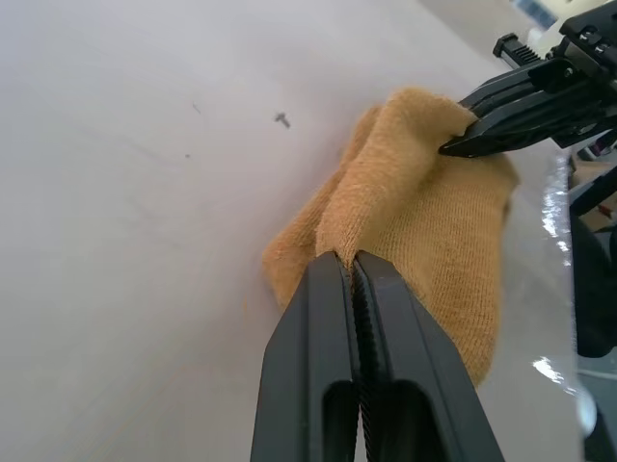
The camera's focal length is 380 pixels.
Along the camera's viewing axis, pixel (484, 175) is 18.0 cm out.
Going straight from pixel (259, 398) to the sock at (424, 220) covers 10.6 cm.
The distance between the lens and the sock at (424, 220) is 14.6 cm.
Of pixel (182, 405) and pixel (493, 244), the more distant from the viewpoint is pixel (493, 244).
